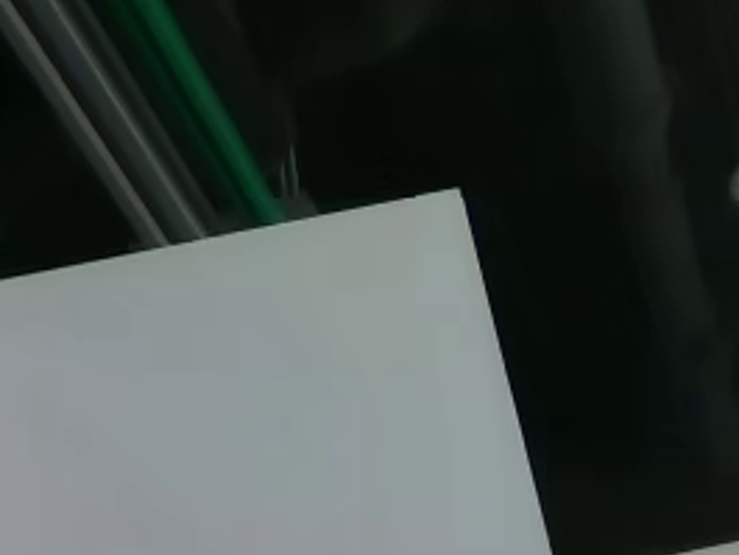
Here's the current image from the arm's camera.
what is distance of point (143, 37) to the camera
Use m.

Roughly 2.587 meters.

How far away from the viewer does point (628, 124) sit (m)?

Roughly 3.117 meters.

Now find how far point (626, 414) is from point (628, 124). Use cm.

Roughly 137.7 centimeters.

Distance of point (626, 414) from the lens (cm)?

Roughly 433.8 centimeters.

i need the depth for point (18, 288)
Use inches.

Roughly 46.5 inches.

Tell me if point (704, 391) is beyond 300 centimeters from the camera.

Yes.

